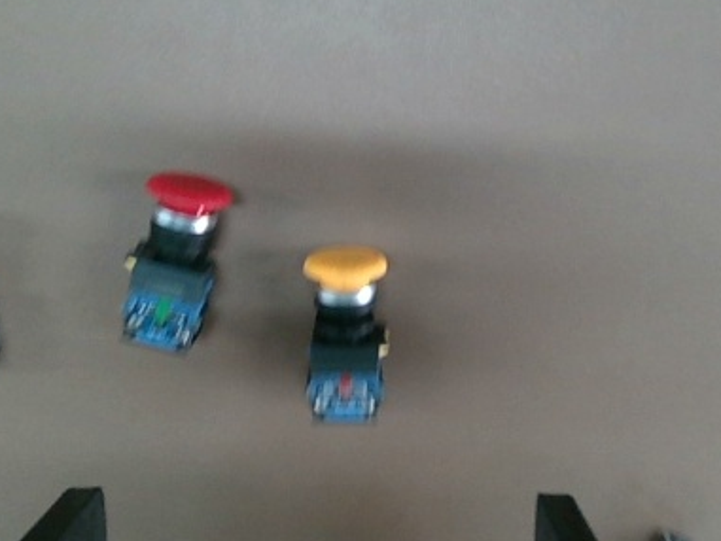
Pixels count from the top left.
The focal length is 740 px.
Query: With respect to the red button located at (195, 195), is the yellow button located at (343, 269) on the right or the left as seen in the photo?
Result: right
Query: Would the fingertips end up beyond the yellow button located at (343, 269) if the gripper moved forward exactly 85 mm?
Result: no
